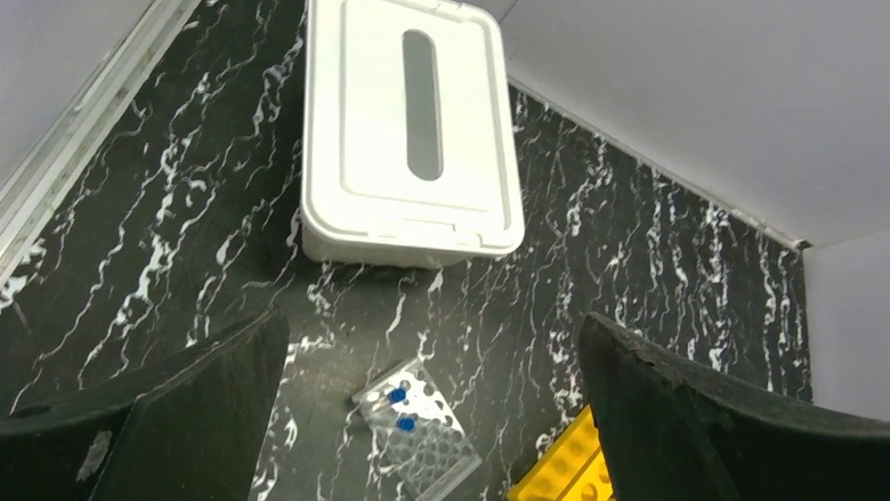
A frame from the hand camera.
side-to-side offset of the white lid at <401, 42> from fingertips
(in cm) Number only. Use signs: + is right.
-3.4
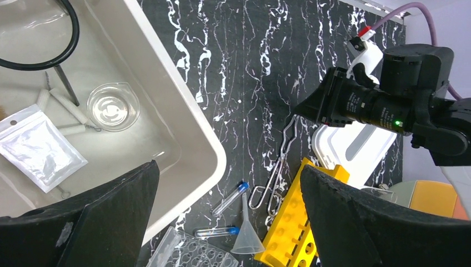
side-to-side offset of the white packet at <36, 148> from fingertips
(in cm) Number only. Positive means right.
-23.9
